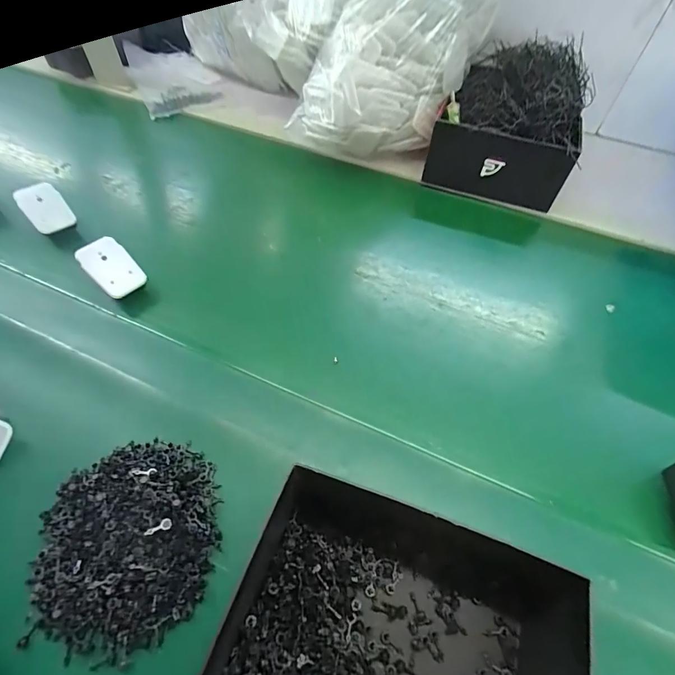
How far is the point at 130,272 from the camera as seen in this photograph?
402 mm

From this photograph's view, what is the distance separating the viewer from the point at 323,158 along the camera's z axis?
1.861 feet

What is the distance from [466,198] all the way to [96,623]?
573 mm

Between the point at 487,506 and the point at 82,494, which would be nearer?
the point at 82,494

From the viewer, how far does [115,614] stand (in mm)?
258

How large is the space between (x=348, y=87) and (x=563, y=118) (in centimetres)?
25.0

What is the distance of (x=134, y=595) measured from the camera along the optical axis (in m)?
0.261

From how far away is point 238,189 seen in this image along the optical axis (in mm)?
747

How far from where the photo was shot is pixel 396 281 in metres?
0.753

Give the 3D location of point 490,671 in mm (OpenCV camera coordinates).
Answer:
(100, 219, 251)

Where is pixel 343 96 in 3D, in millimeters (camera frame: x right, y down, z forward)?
(8, -293, 467)

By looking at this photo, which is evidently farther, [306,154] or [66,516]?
[306,154]

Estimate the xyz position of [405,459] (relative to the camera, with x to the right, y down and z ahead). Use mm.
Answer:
(62, 111, 349)

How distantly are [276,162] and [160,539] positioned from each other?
55.9cm

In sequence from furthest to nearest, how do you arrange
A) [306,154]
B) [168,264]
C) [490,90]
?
[168,264] → [306,154] → [490,90]

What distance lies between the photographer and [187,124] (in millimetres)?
621

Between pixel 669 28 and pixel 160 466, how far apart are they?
80.9cm

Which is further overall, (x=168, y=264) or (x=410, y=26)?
(x=168, y=264)

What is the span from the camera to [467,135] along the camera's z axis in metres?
0.470

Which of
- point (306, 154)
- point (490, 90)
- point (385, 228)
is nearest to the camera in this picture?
point (490, 90)

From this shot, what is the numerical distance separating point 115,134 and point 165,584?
0.728m

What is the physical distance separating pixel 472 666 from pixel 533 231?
0.498 metres

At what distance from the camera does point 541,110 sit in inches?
17.04
